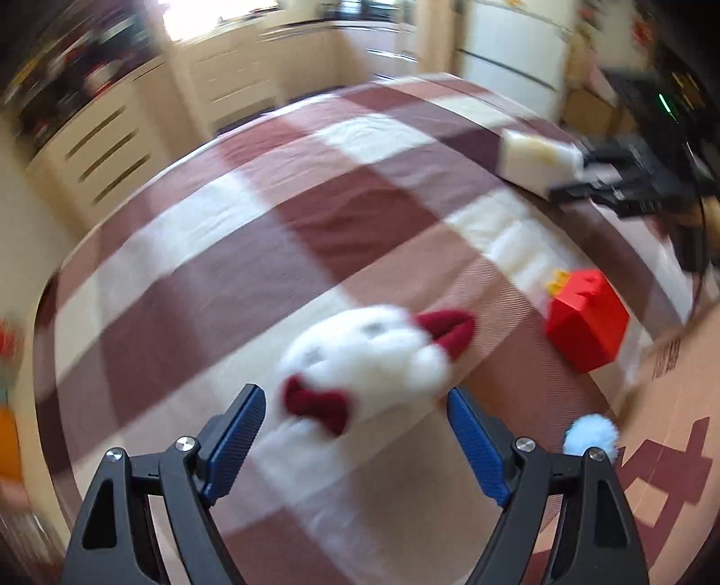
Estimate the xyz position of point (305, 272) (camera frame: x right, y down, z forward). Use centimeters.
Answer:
(-3.7, -2.2, 19.8)

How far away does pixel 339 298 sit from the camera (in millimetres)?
188

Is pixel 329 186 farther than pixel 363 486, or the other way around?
pixel 329 186

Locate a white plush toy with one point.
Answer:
(369, 356)

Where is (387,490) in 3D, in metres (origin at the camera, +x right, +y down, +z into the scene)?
(0.017, 0.106, 0.129)

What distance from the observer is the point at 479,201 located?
0.788 ft

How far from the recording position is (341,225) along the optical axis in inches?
8.64

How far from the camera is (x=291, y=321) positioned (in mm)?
179

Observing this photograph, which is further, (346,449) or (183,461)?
(346,449)

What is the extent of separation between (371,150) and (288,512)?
33.1 centimetres

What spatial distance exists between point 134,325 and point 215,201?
0.143 m

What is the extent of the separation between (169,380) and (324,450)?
116 millimetres

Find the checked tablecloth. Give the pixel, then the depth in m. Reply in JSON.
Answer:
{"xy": [234, 279], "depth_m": 0.194}

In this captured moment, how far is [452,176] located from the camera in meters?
0.257

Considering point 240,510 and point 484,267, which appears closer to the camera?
point 240,510

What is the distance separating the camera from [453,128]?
12.20 inches

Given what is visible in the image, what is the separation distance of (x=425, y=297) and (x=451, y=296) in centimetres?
2.0

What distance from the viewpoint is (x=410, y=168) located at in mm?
260

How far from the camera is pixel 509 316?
7.17 inches
